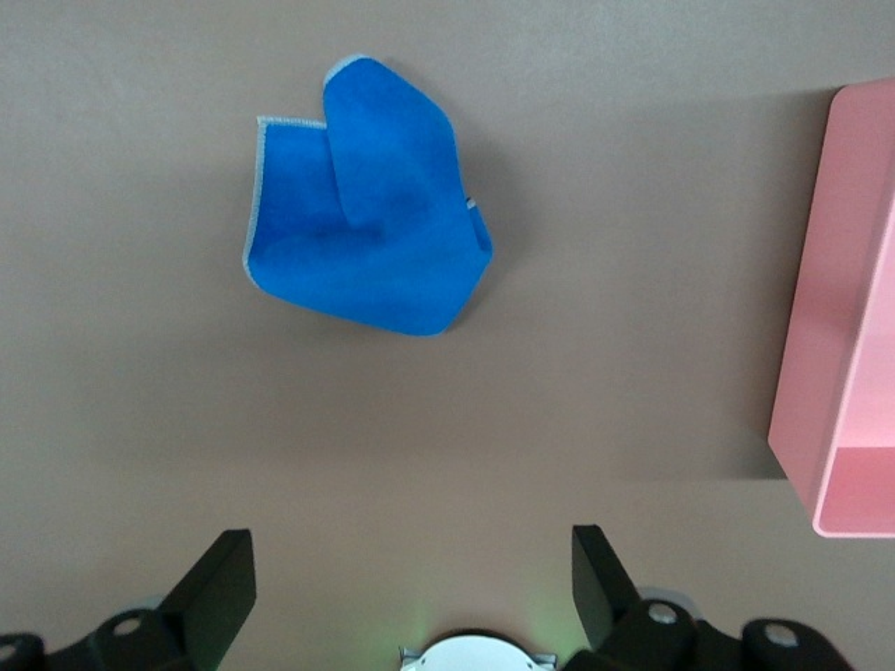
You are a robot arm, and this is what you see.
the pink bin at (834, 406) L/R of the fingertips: right
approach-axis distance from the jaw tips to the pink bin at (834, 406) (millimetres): 205
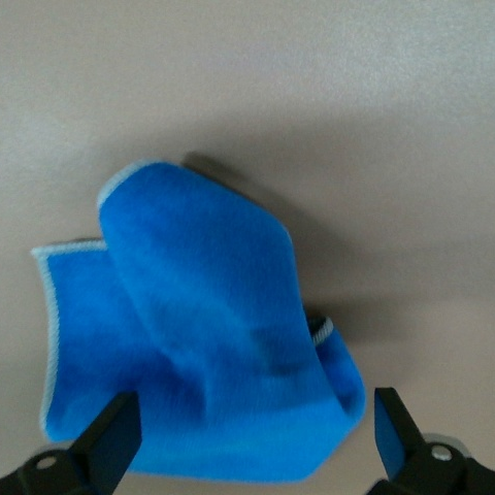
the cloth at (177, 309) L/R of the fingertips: left
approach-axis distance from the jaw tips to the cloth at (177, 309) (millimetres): 36
